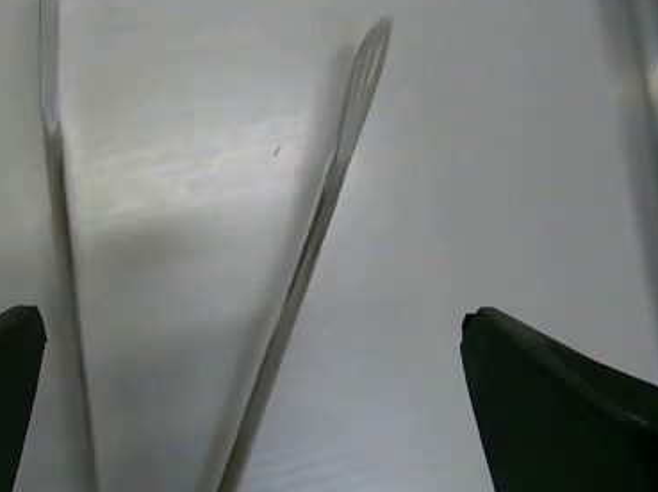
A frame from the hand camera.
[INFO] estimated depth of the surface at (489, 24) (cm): 30.1
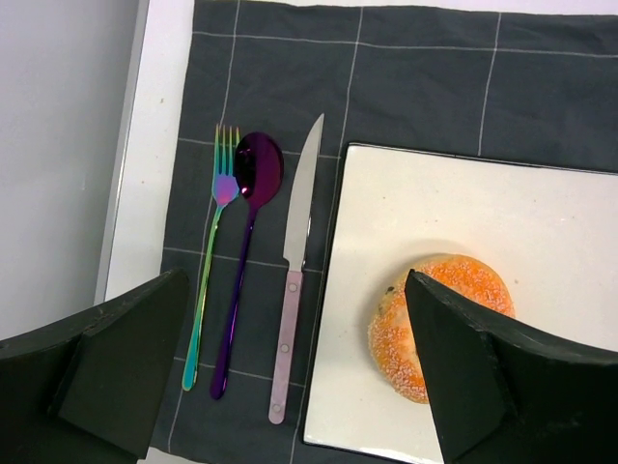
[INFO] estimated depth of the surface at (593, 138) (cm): 25.1
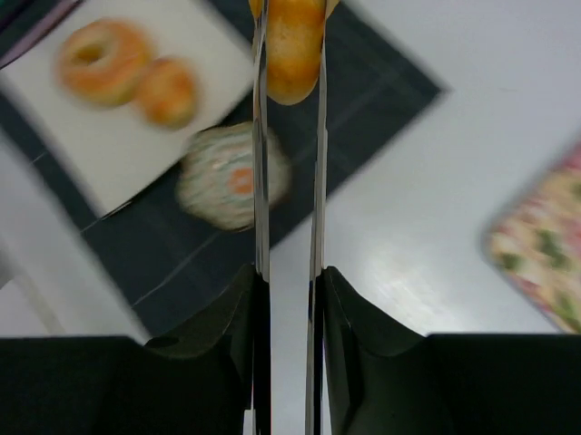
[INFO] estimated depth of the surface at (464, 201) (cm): 31.6
